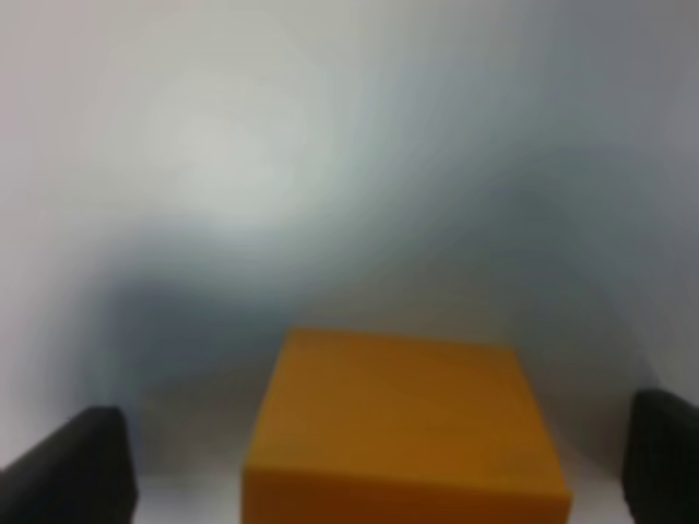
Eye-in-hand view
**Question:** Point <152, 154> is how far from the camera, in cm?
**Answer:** Roughly 11.8cm.

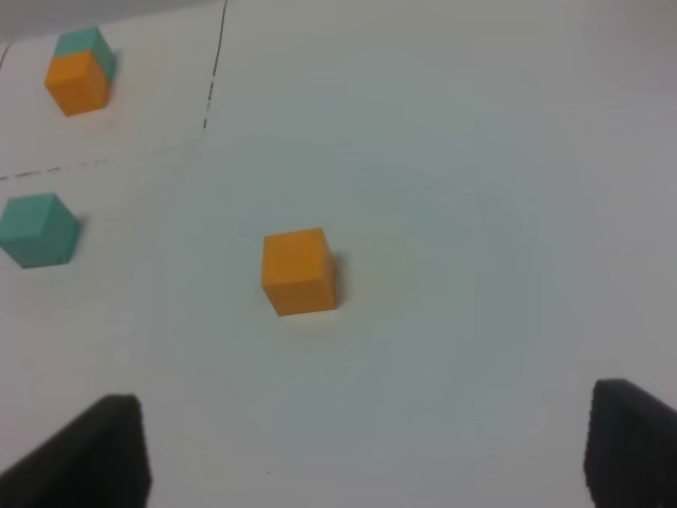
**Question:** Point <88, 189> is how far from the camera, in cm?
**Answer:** Roughly 54.7cm.

